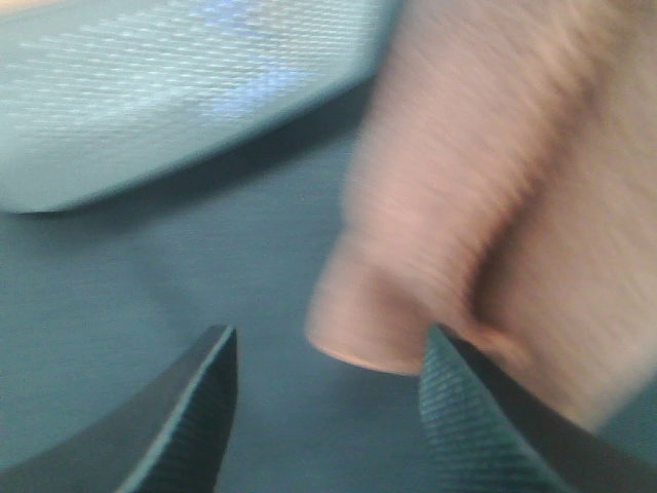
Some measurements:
Operator: Find how much deeper the point at x=39, y=273 is than the point at x=449, y=405 in this image.
Options: 7.7 in | 4.6 in
Robot: 7.7 in
Operator: Report the depth value at the point at x=215, y=193.
Options: 13.7 in | 8.6 in
Robot: 13.7 in
Operator: What depth does the camera see the point at x=302, y=326 at?
Options: 11.4 in | 20.7 in
Robot: 11.4 in
Operator: How distant is the point at x=39, y=273 from the point at x=649, y=385?
Options: 14.1 in | 7.8 in | 4.4 in | 2.4 in
Robot: 14.1 in
